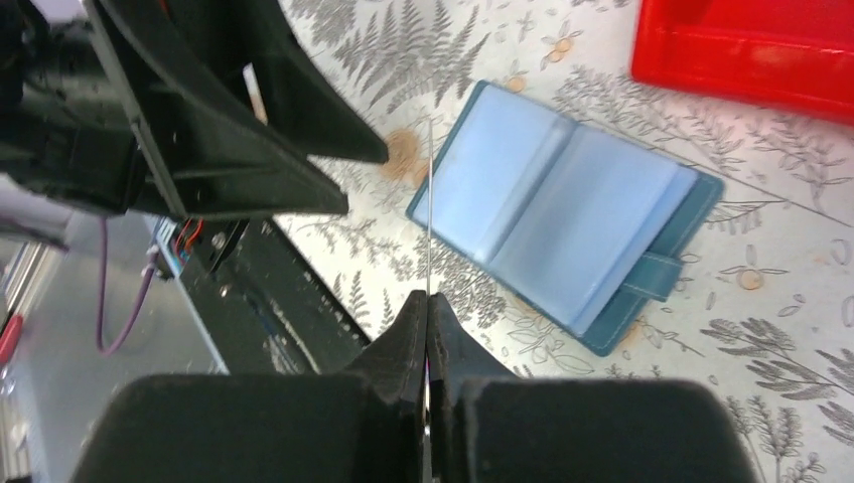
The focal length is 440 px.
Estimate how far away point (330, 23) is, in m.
0.402
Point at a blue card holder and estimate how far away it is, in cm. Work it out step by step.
Position in the image: (532, 170)
Endpoints: (438, 154), (678, 277)
Span in pixels = sqrt((678 - 438)^2 + (277 - 154)^2) = 270 px
True span: about 15.8 cm
Depth = focal length * true span / span in pixels = 440 * 15.8 / 270 = 25.7 cm
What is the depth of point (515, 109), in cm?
25.9
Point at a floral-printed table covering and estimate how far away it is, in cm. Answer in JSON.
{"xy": [748, 332], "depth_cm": 19.3}
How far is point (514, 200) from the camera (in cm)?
25.4
